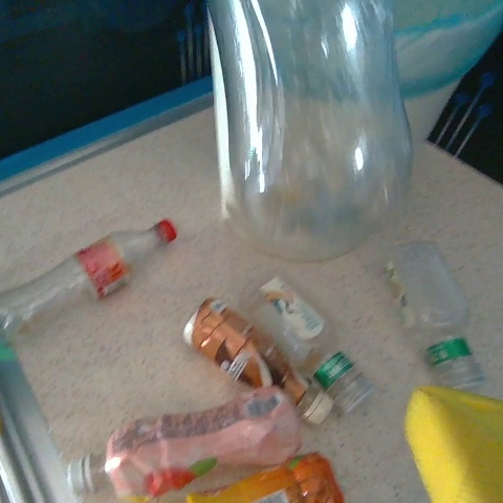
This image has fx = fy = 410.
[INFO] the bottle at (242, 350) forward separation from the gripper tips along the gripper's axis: 25.6 centimeters.
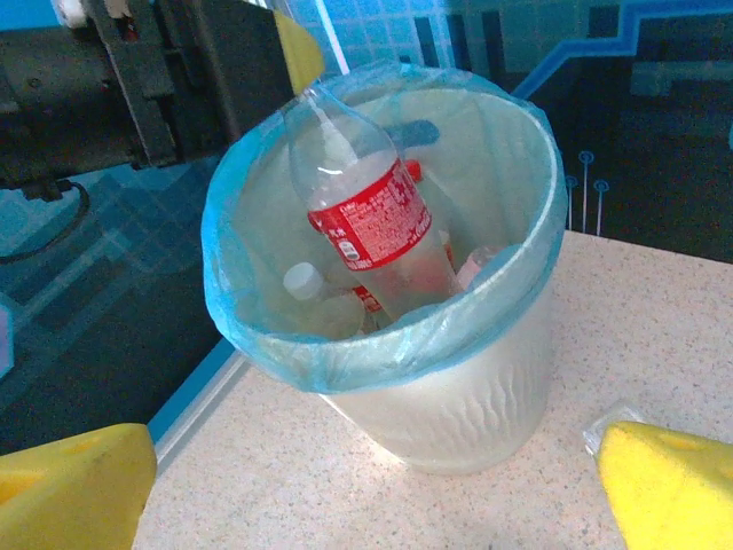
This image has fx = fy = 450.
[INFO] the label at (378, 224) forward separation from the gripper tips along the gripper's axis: 16.8 centimeters.
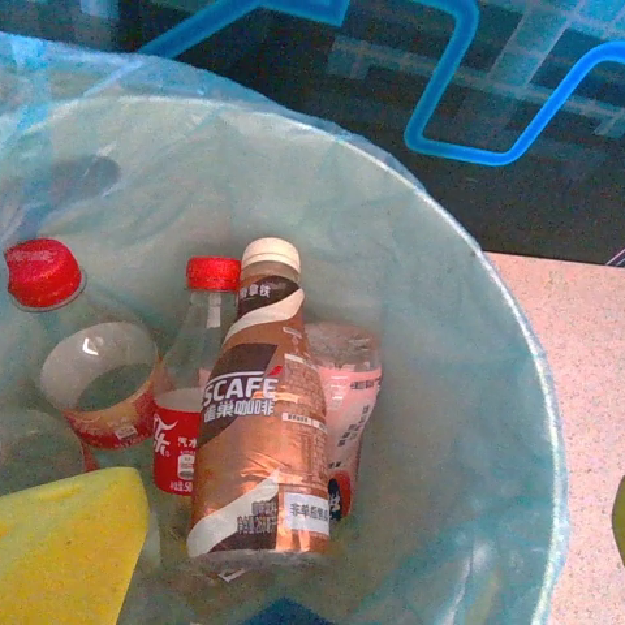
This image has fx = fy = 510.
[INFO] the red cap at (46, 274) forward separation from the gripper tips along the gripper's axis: 13.6 centimeters.
